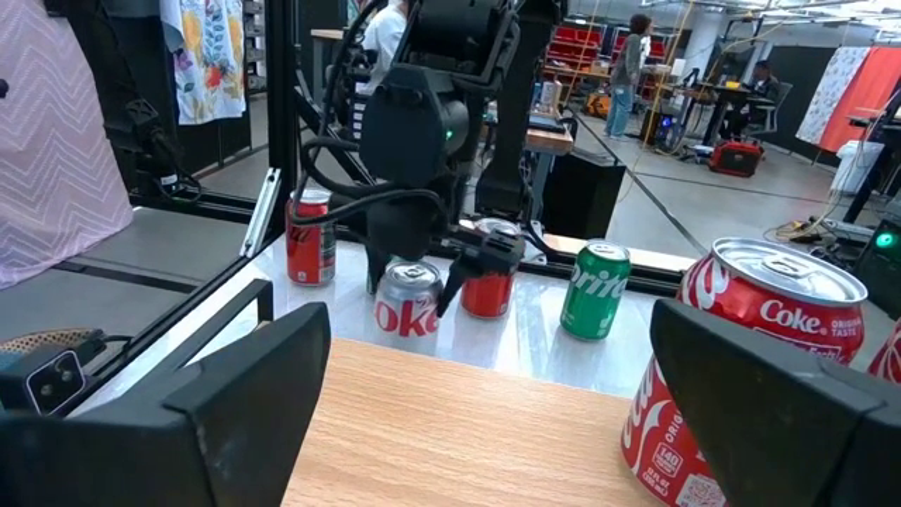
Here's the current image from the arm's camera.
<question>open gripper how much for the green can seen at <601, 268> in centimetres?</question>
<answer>6.0cm</answer>
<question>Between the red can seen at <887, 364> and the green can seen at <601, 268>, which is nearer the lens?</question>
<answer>the red can</answer>
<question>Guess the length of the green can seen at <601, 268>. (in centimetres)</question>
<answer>12.8cm</answer>
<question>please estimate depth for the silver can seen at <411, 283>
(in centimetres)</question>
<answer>44.0cm</answer>
